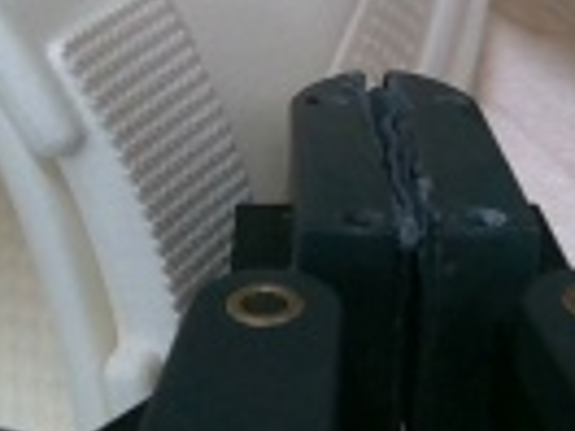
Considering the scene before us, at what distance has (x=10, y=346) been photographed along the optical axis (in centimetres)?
17.2

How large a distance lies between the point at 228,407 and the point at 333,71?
0.216 feet

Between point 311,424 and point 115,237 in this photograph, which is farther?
point 115,237

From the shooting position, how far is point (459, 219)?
0.078 meters

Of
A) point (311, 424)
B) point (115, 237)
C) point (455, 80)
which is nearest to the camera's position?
point (311, 424)

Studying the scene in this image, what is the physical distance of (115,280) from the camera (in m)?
0.091

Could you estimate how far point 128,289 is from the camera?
9.1 centimetres

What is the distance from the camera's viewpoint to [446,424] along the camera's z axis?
3.17 inches

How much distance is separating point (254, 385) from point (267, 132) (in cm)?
4.8

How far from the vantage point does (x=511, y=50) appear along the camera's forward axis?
0.165m

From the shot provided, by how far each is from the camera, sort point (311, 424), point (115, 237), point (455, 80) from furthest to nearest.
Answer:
1. point (455, 80)
2. point (115, 237)
3. point (311, 424)

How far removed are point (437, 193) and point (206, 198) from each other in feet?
0.077

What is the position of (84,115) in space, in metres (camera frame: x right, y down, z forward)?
(-0.018, -0.009, 0.083)

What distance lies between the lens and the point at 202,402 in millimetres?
63

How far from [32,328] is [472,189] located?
0.110m

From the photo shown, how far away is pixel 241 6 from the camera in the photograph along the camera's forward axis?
107 mm

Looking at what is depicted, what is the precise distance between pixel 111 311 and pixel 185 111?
0.069 ft

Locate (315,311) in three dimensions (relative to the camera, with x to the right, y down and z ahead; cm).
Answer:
(0.2, 0.7, 7.2)

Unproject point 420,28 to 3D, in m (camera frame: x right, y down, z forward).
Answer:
(0.021, -0.030, 0.147)

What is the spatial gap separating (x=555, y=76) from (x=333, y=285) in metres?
0.098

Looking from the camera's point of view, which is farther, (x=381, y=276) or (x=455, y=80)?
(x=455, y=80)

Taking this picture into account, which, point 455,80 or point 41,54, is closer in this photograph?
point 41,54

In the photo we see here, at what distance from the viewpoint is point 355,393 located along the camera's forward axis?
80 mm
